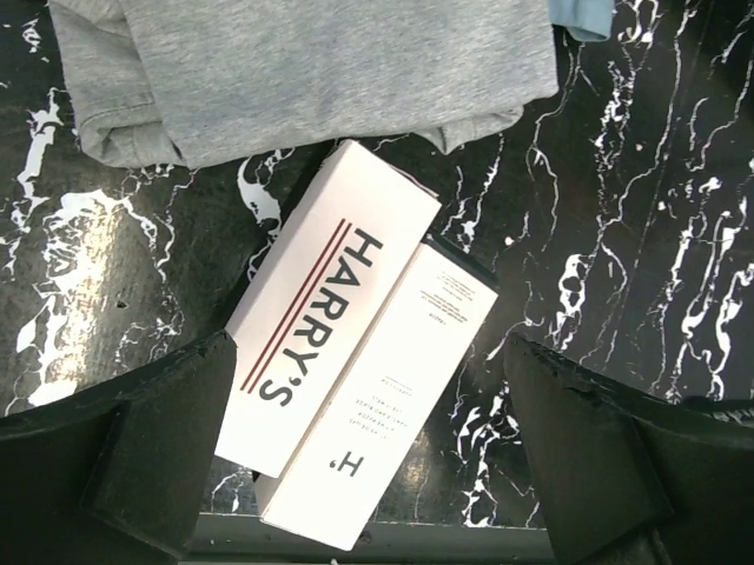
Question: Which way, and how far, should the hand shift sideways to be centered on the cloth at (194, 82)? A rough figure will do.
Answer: Left 80 mm

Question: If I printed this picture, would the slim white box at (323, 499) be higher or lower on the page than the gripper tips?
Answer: Lower

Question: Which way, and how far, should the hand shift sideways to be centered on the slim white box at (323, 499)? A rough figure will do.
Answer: Left 27 mm

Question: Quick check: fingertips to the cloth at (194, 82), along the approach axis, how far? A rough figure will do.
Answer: Approximately 115 mm

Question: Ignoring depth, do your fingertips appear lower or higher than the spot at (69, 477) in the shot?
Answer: Higher

